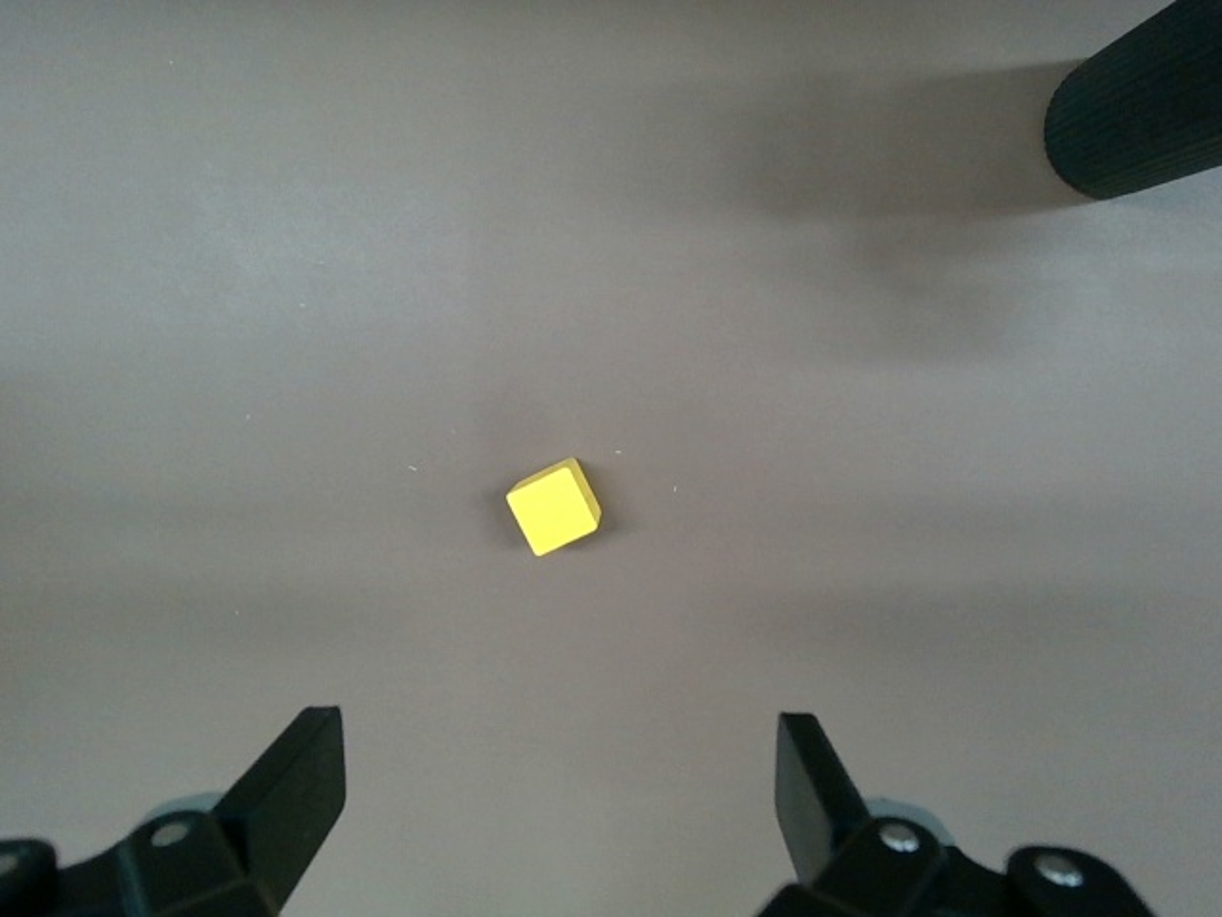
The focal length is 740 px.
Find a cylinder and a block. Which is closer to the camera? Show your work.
Cylinder: pixel (1135, 115), depth ≈ 41.4 cm
Block: pixel (552, 509), depth ≈ 51.1 cm
Comparison: 41.4 < 51.1
Answer: cylinder
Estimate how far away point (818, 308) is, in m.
0.53
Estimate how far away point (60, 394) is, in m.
0.56
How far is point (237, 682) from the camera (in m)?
0.59
